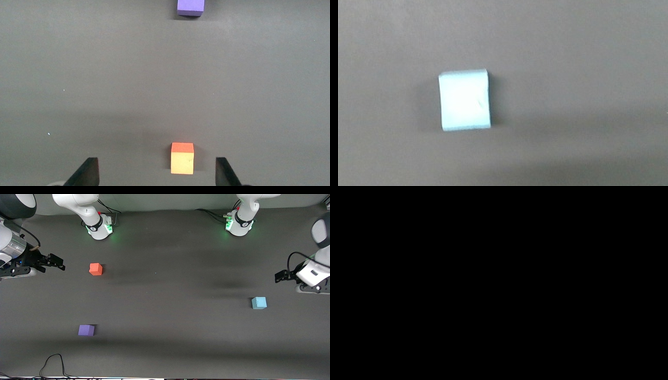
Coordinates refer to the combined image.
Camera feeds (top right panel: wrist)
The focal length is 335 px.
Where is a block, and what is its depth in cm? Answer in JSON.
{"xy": [464, 99], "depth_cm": 41.0}
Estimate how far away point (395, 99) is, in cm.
44.2
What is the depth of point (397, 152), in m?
0.454
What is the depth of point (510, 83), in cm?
43.4
